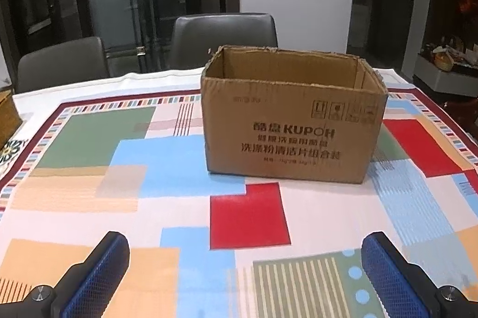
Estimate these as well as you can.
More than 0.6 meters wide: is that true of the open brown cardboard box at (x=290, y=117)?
no
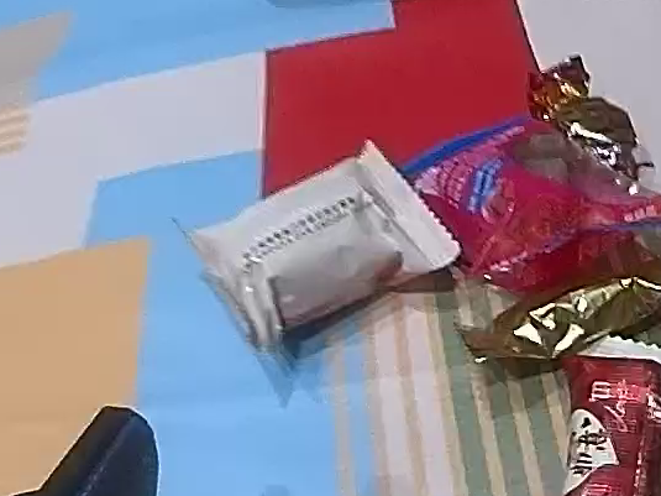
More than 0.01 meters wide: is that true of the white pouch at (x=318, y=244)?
yes
